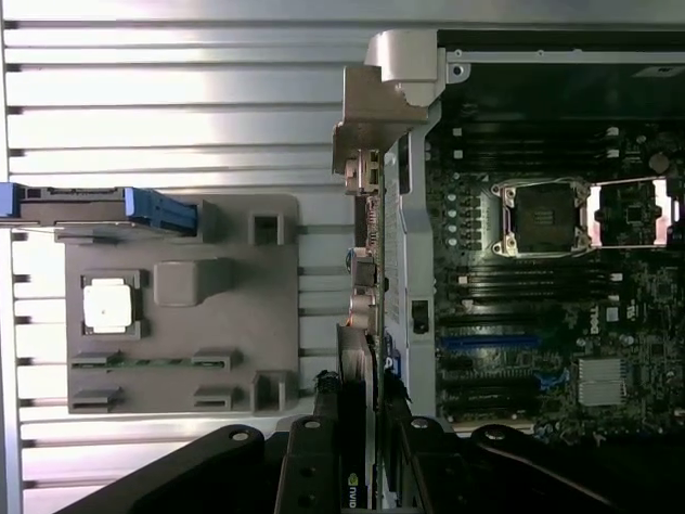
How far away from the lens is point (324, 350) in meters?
0.420

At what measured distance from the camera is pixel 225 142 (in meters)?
0.413

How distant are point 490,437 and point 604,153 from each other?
0.393m

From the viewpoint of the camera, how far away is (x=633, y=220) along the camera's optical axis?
412mm

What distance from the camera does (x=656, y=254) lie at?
414mm

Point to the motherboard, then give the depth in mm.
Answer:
[537, 300], 406 mm

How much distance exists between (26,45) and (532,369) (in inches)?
22.77

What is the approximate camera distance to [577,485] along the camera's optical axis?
80 millimetres

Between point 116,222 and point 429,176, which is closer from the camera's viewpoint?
point 116,222

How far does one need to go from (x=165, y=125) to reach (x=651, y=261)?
49.2 centimetres

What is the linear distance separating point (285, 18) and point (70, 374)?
0.393m

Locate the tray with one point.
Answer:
(179,311)

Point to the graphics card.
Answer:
(362, 344)

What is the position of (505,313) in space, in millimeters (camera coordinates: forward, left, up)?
(405, -155, -54)

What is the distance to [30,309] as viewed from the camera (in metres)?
0.406

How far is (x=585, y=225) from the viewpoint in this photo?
1.319 feet

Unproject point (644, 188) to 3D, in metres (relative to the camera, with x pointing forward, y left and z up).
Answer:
(0.411, -0.292, 0.067)

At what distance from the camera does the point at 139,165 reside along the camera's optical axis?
0.409m

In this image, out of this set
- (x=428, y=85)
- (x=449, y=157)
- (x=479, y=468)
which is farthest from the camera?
(x=449, y=157)

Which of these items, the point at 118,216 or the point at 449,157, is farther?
the point at 449,157
